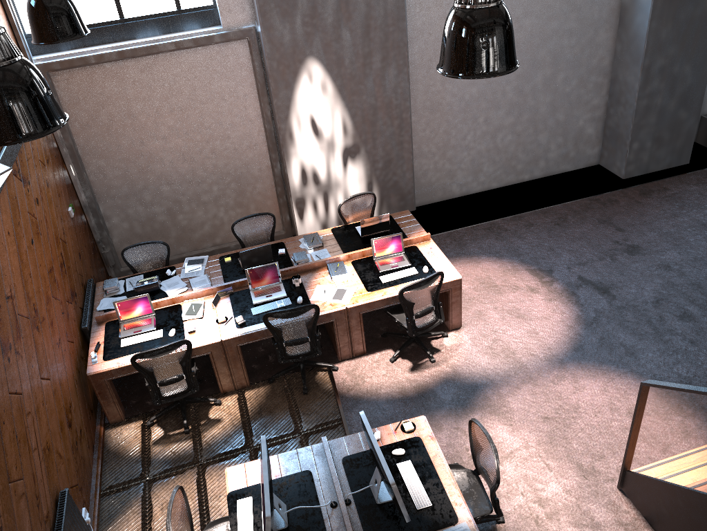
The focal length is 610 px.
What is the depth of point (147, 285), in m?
7.277
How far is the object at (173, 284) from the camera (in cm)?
734.2
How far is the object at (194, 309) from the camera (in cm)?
686.4
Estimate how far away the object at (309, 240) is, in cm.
785.6
